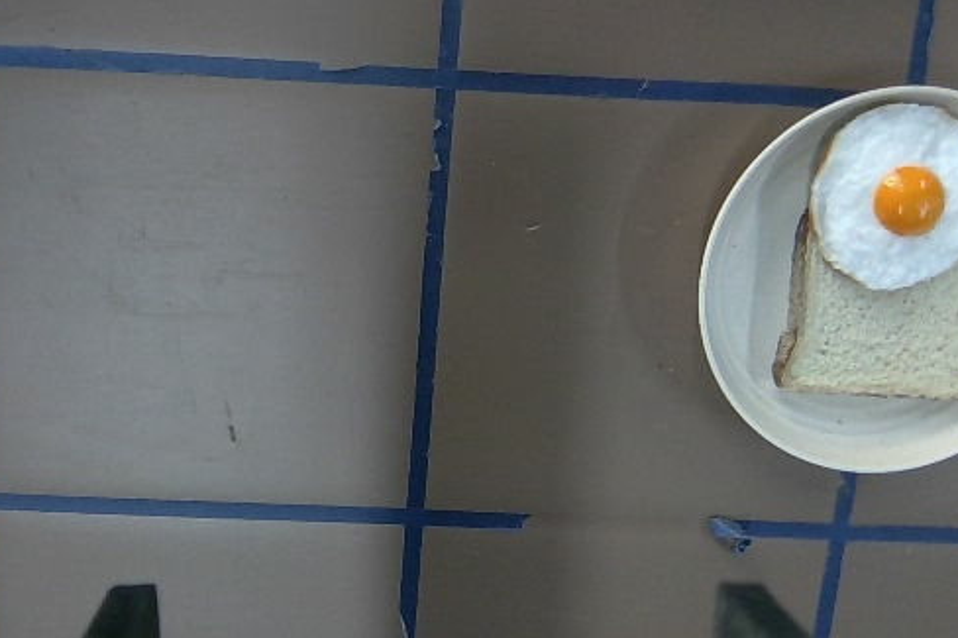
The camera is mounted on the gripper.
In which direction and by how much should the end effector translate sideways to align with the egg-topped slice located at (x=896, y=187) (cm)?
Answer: It's 25.1 cm right.
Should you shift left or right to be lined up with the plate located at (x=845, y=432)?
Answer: My answer: right.
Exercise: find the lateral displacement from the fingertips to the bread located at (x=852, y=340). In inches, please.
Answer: 9.7 in right.
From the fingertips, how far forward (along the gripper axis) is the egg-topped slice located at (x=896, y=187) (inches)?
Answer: 11.5 in.
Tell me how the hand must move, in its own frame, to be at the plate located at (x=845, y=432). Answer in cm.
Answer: Shift 25.3 cm right, 6.1 cm down and 33.0 cm forward.
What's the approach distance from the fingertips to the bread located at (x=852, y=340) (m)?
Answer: Roughly 0.314 m ahead of the tips.
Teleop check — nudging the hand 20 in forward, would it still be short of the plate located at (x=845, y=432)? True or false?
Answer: false
